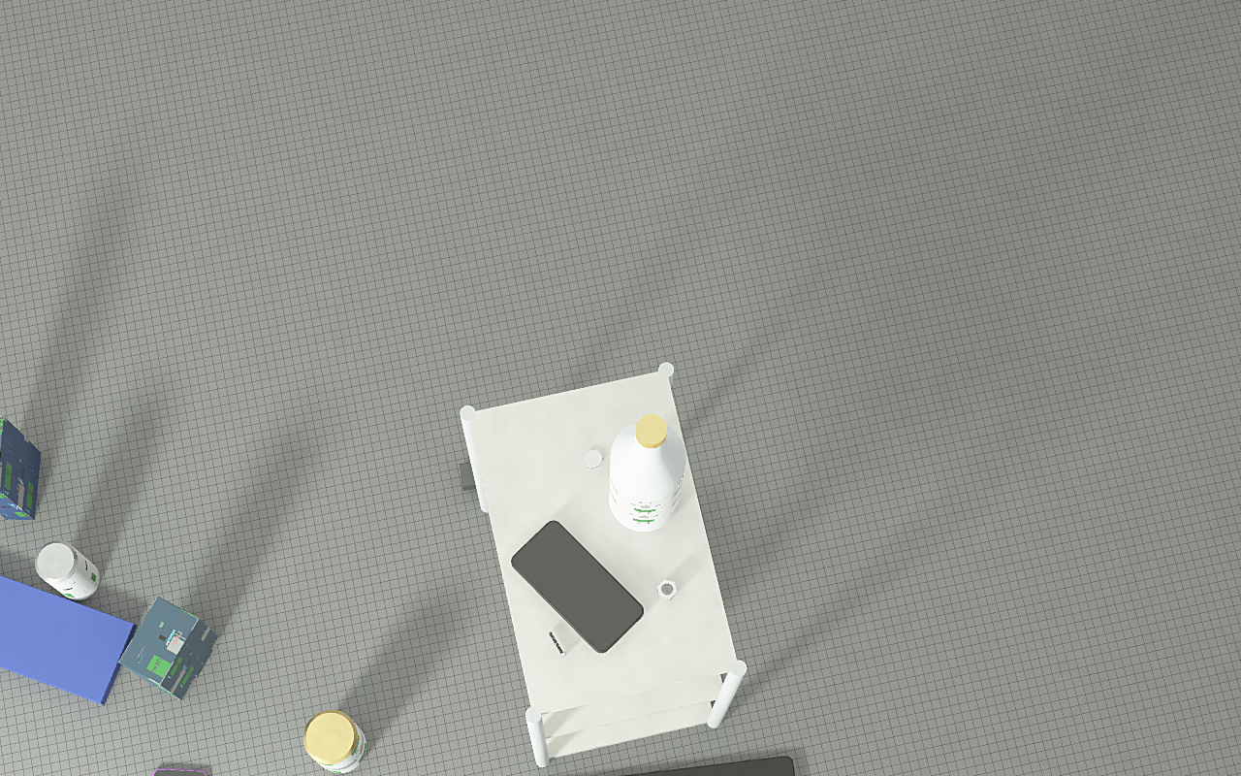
**Question:** Does the spot at (15,479) lie beyond 4 metres of the camera? True or false?
**Answer:** false

**Question:** please estimate depth for the can at pixel (334,741)
**Answer:** about 2.68 metres

**Question:** Looking at this photo, what's the depth of the coin at pixel (592,459)?
**Answer:** about 2.41 metres

**Question:** Compute the norm of the vector from the bottle at pixel (646,473) to the phone at pixel (577,586).
**Answer:** about 0.23 metres

**Question:** Compute the depth of the spot at (469,757) in camera coordinates.
**Answer:** about 2.80 metres

**Question:** Find how much deeper the spot at (112,628) is than the phone at pixel (577,586) in this image.
**Answer:** about 0.45 metres

